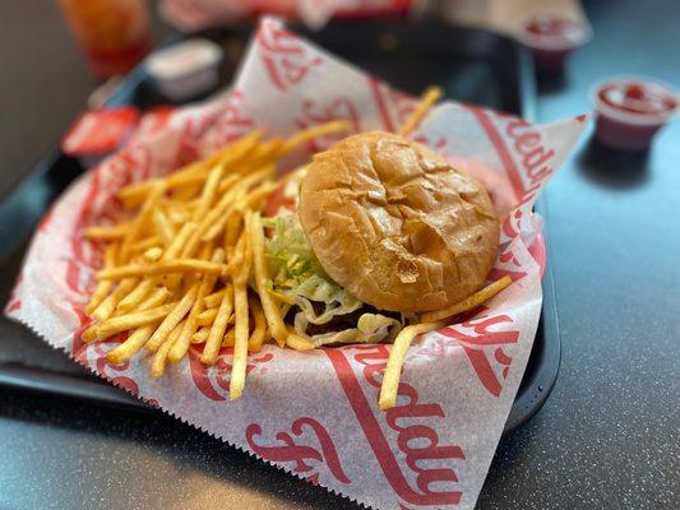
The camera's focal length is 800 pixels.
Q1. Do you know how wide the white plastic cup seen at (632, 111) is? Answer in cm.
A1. 5.7

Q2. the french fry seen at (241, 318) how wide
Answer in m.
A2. 0.007

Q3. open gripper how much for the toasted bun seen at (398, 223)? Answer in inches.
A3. 4.0

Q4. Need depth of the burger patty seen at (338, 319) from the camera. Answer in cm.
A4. 41.0

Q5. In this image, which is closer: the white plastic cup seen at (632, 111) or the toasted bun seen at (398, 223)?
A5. toasted bun

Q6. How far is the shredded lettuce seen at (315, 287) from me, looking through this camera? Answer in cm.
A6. 40.5

